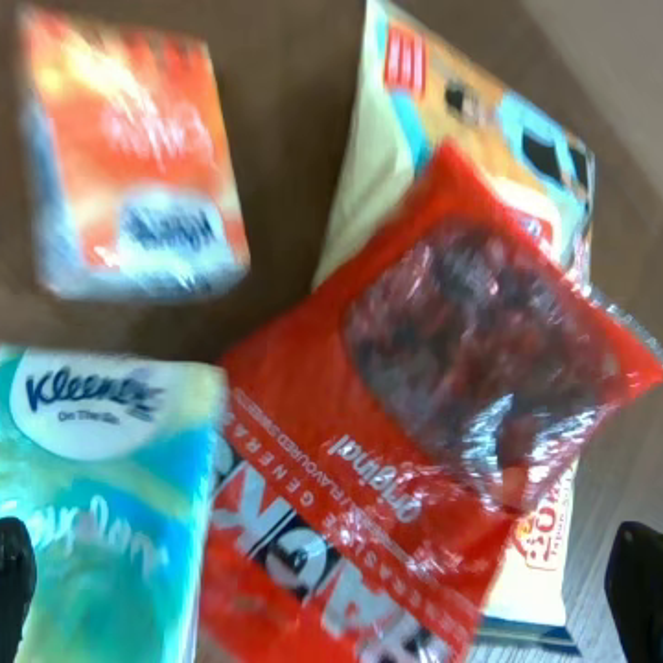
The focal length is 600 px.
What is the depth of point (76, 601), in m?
0.13
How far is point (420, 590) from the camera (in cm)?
15.6
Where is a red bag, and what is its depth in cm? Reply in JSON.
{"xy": [430, 385], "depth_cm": 16.9}
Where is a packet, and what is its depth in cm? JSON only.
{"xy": [139, 223], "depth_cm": 16.3}
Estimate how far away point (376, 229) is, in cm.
19.1
